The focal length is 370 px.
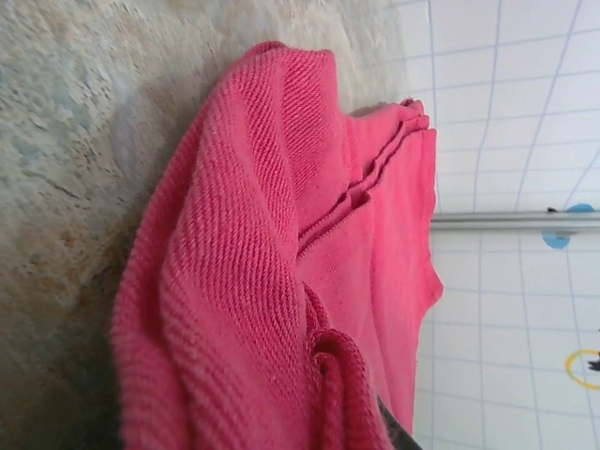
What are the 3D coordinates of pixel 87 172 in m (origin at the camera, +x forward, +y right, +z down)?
(0.062, -0.036, -0.010)

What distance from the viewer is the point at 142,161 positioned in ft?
0.240

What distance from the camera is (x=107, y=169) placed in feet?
0.216

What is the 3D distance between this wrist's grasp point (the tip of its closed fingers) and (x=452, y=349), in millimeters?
739

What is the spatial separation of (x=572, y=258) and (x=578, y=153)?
24.5cm

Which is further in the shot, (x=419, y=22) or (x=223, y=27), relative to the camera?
(x=419, y=22)

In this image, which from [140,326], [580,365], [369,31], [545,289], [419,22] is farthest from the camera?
[545,289]

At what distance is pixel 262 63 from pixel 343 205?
0.261ft

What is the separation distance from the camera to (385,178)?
0.227 metres

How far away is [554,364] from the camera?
2.178 ft

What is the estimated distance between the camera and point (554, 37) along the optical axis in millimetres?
443

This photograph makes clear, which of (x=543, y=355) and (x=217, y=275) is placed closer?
(x=217, y=275)

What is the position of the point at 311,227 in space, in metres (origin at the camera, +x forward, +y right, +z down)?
(0.137, 0.005, 0.000)

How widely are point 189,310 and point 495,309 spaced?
812 mm

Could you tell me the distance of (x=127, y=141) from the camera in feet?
0.229

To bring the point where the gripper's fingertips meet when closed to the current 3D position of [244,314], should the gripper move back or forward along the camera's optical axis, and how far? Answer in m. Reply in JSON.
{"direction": "back", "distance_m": 0.028}

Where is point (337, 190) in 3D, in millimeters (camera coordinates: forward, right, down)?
(153, 16, -16)

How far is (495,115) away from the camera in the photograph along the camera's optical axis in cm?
56.6

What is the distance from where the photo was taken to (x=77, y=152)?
0.199ft

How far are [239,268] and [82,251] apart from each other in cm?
2.7

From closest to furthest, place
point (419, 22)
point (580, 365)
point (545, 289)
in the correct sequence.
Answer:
point (419, 22), point (580, 365), point (545, 289)

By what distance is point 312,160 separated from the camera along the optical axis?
0.127 meters

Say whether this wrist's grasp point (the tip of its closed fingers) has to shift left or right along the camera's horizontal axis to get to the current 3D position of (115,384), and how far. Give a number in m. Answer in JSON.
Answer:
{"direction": "left", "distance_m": 0.035}

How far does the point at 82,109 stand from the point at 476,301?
82.8 cm

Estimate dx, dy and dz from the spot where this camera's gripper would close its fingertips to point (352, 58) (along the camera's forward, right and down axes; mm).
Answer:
(136, 33, -141)

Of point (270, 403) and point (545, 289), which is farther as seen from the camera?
point (545, 289)

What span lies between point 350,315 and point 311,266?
0.154ft
